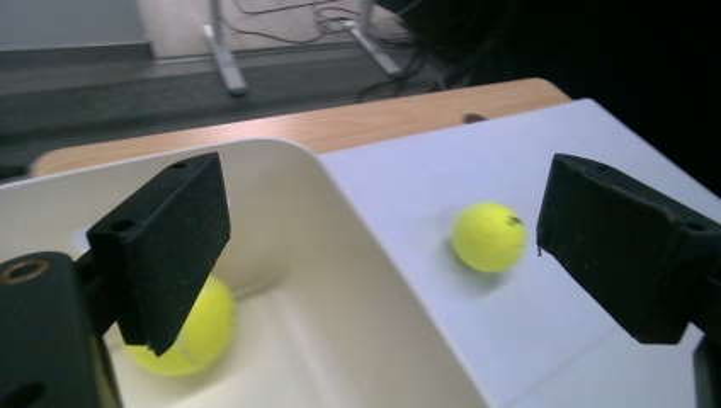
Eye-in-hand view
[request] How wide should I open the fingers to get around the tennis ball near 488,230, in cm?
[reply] About 6.3 centimeters.
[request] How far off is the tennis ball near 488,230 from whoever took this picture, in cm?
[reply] About 31.9 centimeters.
